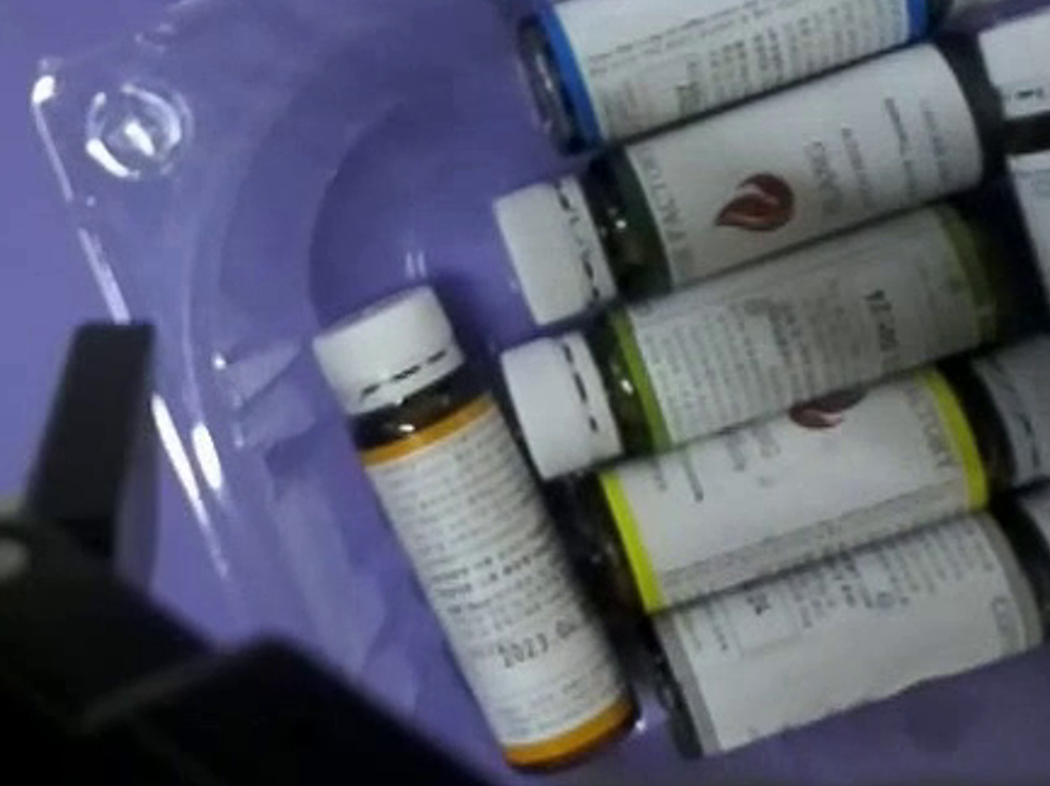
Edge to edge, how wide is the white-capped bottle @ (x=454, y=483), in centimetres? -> 2.4cm wide.
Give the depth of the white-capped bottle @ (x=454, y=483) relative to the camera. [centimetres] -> Maybe 28.1cm.
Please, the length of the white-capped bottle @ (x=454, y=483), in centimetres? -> Around 7.8cm, longest side.
